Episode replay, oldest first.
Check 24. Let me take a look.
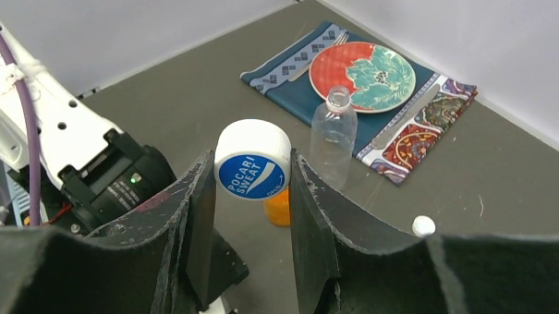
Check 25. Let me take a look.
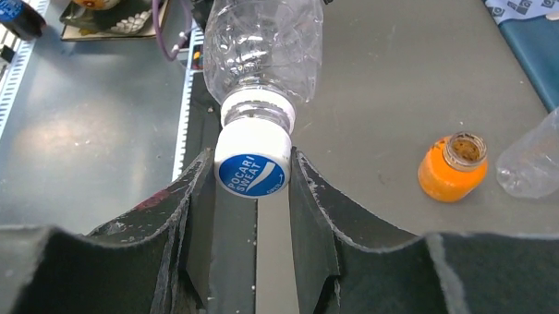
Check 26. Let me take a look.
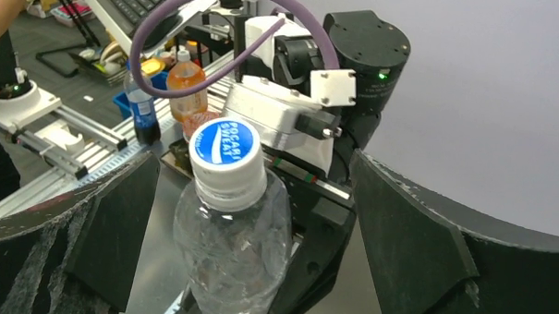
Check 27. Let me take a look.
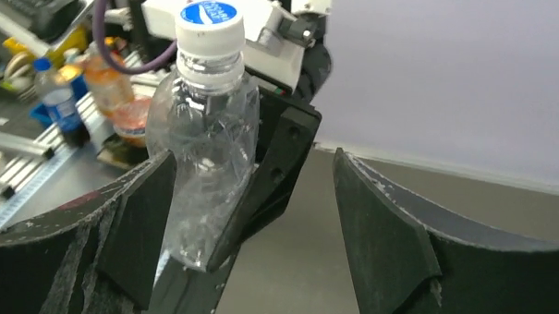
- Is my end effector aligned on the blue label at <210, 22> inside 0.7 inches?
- no
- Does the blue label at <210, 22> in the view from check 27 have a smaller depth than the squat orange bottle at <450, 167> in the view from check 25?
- yes
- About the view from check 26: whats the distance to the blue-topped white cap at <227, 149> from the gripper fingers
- 0.5 inches
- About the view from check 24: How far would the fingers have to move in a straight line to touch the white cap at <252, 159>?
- 0.8 inches
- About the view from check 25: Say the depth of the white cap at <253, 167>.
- 5.1 inches
